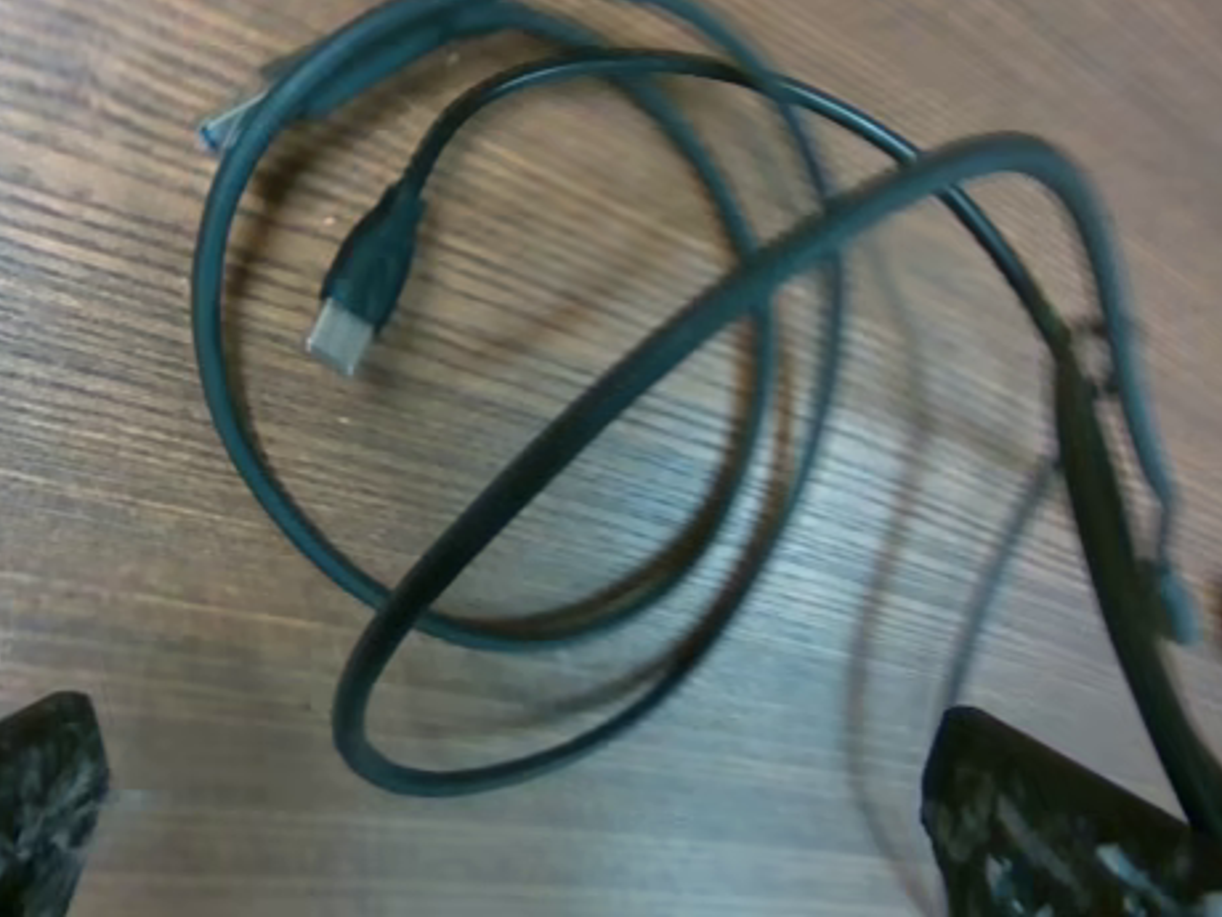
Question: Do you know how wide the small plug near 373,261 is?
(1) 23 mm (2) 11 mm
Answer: 2

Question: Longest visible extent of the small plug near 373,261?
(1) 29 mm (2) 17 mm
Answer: 1

